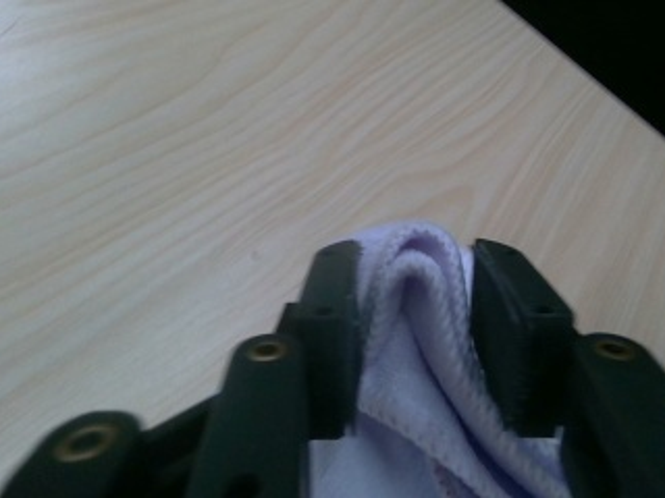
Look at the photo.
<question>ok so the point at column 57, row 347 and the towel located at column 410, row 351, which one is further away from the camera in this shot</question>
<answer>the point at column 57, row 347</answer>
<question>Which is farther from the spot the photo was taken from, the point at column 25, row 306 or the point at column 400, row 399?</question>
<answer>the point at column 25, row 306</answer>
<question>How far does the camera sit from the point at column 391, row 150?</question>
<answer>21.7cm</answer>
<question>From where this photo was taken, how far away is the point at column 346, row 378?</question>
<answer>7.5cm</answer>
